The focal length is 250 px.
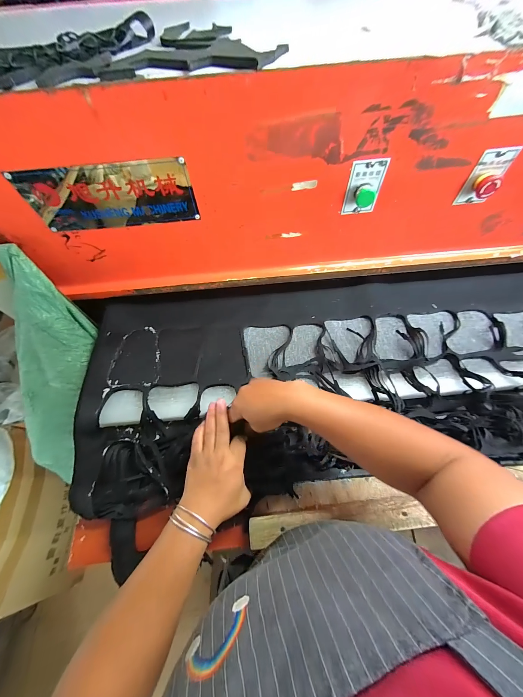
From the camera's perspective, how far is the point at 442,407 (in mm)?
520

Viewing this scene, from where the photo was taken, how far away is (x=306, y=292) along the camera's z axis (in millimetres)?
636

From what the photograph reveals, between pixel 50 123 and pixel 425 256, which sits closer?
pixel 50 123

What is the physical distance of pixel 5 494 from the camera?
0.838 meters

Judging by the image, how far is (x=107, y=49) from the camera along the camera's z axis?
373mm

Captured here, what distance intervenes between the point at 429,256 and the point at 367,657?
70.0 cm

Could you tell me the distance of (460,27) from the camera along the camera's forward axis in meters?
0.356

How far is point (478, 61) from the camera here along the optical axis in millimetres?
310

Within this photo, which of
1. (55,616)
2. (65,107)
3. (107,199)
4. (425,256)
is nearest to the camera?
(65,107)

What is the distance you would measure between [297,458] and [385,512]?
157mm

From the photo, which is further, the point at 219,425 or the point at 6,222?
the point at 6,222

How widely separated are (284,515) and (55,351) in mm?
571

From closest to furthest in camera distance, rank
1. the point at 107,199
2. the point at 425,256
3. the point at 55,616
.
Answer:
the point at 107,199, the point at 425,256, the point at 55,616

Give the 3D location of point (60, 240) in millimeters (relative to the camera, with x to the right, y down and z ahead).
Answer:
(-389, -208, 489)

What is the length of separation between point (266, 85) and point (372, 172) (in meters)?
0.209

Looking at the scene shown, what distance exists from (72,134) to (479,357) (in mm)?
821

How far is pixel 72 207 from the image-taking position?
17.37 inches

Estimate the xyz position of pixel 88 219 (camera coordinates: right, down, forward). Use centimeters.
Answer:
(-31.5, -23.6, 46.2)

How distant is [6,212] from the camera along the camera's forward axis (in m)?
0.444

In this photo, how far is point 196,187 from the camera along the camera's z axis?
0.423m

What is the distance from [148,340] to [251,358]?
243mm

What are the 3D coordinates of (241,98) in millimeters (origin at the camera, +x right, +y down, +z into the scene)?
(-26, -326, 329)

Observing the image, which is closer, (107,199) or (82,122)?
(82,122)
